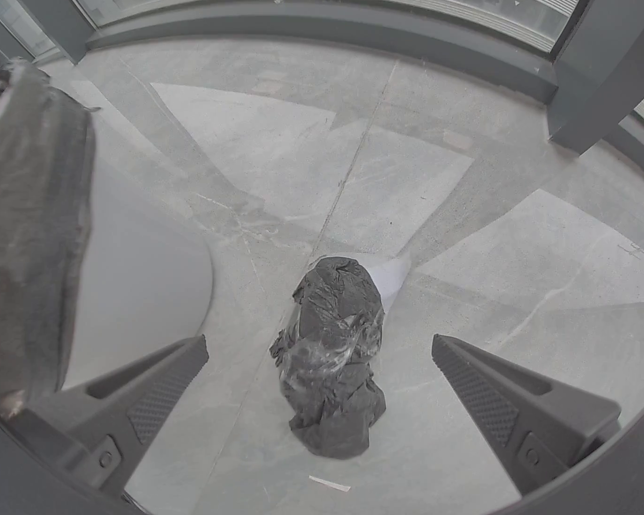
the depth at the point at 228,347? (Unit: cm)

25.1 cm.

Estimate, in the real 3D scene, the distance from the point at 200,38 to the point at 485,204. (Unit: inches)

25.3 in.

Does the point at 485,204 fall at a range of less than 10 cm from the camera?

No.

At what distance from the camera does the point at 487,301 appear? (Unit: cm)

23.0 cm.

